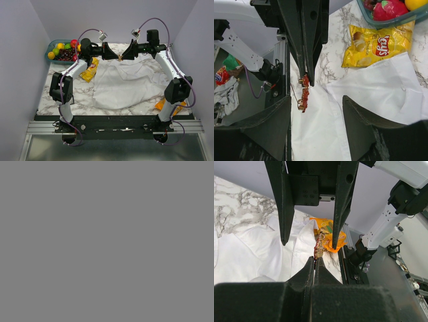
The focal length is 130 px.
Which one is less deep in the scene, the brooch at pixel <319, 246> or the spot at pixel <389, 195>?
Of the brooch at pixel <319, 246> and the spot at pixel <389, 195>, the shallower in depth is the brooch at pixel <319, 246>.

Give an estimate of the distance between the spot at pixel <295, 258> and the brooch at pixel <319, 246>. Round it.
The distance separating the spot at pixel <295, 258> and the brooch at pixel <319, 246> is roughly 33 cm.

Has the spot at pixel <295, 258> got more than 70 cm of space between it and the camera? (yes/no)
no

